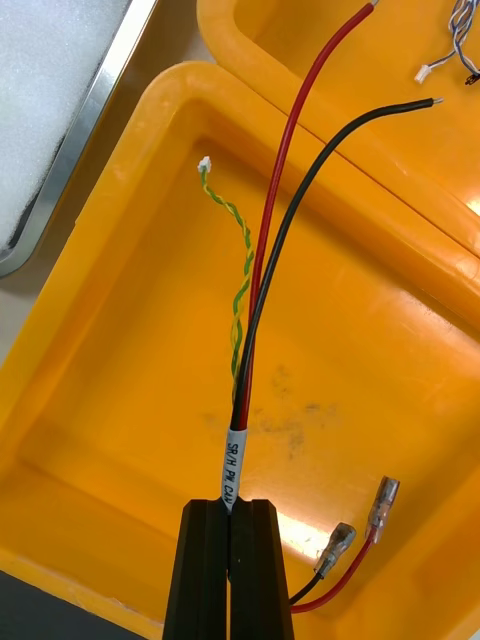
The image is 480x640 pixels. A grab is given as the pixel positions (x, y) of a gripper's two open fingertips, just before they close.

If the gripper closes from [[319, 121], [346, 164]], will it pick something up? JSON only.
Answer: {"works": true}

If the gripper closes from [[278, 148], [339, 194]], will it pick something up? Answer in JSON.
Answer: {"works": false, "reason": "blocked"}

